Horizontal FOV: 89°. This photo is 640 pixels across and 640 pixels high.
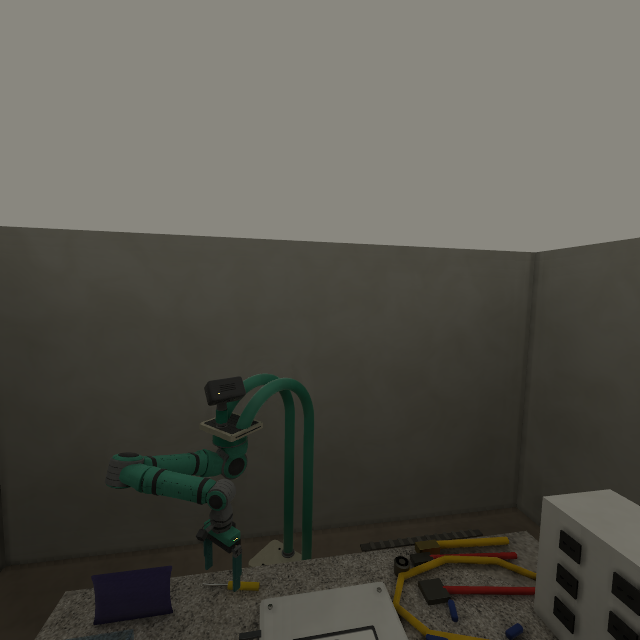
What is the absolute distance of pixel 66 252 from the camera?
2229 mm

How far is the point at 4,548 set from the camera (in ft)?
7.601

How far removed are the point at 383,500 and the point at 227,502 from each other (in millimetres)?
2251

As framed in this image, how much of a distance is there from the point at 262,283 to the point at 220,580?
1776 millimetres

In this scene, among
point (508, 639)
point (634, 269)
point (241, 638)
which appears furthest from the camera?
point (634, 269)

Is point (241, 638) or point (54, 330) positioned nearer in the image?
point (241, 638)

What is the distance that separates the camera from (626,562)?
3.192ft

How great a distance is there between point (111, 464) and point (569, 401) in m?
3.063

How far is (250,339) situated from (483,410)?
2.170 metres

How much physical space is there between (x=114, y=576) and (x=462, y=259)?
2.924 metres

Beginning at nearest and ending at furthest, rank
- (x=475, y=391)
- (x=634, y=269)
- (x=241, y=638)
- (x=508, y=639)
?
(x=241, y=638) → (x=508, y=639) → (x=634, y=269) → (x=475, y=391)

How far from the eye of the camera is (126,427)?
239.8 centimetres

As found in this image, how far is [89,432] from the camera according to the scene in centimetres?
235.4

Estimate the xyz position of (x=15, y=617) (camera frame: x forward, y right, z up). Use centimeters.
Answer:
(197.0, -185.0, -180.7)

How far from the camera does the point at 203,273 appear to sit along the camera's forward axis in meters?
2.403

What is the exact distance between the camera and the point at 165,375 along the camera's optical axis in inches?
95.11

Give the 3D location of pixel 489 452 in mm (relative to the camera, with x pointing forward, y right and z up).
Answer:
(2989, 1562, -1221)

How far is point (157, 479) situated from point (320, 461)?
72.94 inches

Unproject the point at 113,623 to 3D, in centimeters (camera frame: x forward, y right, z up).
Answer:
(121.8, -77.5, -113.9)

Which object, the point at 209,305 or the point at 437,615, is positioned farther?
the point at 209,305

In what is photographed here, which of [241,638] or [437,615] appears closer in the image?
[241,638]

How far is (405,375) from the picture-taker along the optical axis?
2770 mm

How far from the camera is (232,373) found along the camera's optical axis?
250.4 centimetres
